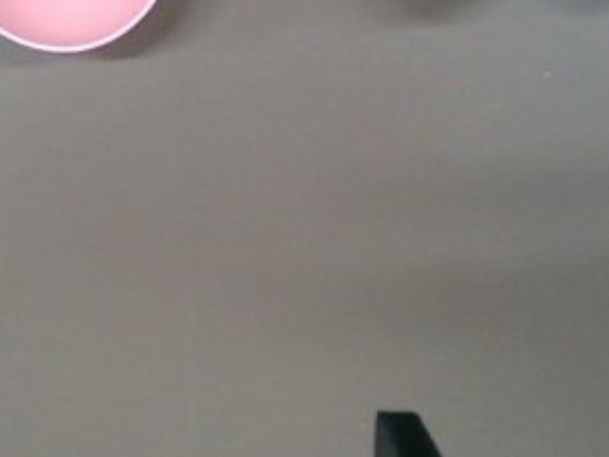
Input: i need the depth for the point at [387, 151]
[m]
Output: Approx. 0.575 m
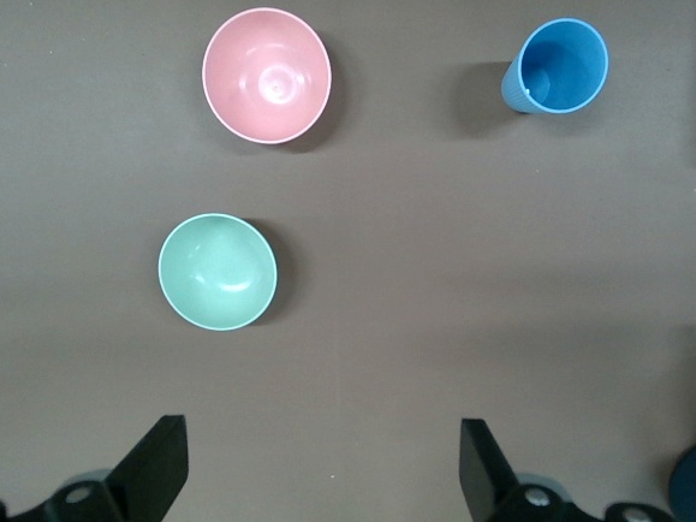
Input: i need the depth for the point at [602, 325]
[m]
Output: Approx. 0.569 m
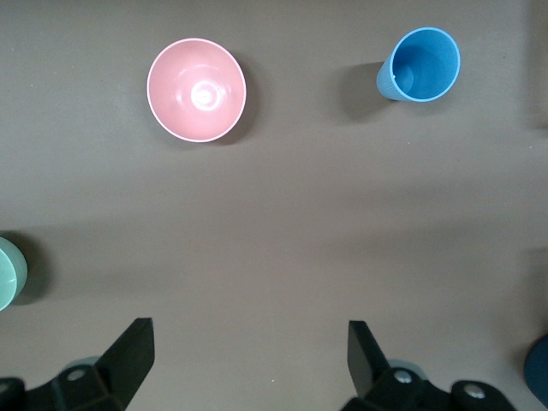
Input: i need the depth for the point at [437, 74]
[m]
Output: Approx. 0.427 m
